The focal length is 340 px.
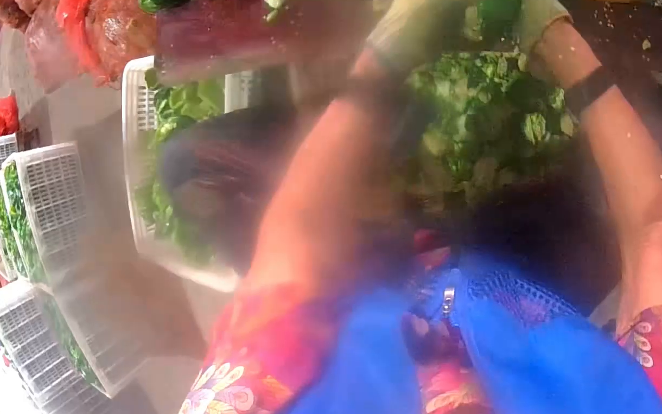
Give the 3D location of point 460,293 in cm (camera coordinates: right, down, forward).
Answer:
(10.8, 7.3, 25.8)

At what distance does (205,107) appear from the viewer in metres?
0.64

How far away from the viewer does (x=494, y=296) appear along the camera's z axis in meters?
0.25

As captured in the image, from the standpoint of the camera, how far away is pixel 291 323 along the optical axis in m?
0.23

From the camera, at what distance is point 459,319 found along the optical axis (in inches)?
8.91

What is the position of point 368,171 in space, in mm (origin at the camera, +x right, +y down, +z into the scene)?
(31, -29, 276)

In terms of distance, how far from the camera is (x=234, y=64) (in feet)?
1.54

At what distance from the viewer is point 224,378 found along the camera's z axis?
18.5cm

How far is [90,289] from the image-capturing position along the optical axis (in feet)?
3.26

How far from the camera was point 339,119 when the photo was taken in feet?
0.98

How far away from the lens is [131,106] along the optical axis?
26.90 inches
